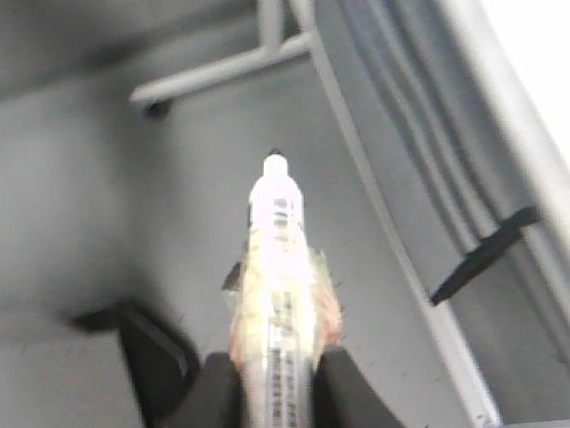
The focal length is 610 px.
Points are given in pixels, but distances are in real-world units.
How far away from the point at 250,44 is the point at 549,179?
1051 millimetres

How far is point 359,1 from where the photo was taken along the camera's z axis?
56.8 cm

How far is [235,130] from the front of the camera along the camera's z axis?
1.252 metres

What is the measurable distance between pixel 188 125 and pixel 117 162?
16.3cm

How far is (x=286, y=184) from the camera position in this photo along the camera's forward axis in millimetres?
150

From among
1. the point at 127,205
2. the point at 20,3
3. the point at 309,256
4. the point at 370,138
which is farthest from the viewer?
the point at 127,205

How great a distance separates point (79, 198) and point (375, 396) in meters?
1.205

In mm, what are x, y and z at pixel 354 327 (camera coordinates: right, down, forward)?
(125, 207, 1102)

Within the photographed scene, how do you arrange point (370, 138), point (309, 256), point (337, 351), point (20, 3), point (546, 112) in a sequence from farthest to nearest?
point (20, 3), point (370, 138), point (546, 112), point (309, 256), point (337, 351)

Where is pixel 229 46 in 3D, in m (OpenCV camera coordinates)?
(-0.116, -0.350, 1.290)

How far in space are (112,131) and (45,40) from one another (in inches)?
8.22

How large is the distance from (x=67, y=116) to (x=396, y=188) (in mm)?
880

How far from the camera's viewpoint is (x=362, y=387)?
0.317ft

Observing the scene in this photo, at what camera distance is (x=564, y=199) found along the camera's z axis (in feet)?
1.007

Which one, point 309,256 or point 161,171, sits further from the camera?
point 161,171

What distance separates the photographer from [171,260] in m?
1.171

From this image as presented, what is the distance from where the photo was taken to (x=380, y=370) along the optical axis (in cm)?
107.5

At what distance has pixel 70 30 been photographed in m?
1.180

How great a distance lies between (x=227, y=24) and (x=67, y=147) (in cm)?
41.5

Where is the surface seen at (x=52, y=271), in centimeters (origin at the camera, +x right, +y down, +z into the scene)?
(-44.6, 11.1, 117.0)

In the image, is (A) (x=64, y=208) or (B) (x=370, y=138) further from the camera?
(A) (x=64, y=208)

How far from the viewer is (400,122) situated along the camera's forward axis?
0.560m

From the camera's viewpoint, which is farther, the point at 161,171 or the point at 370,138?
the point at 161,171
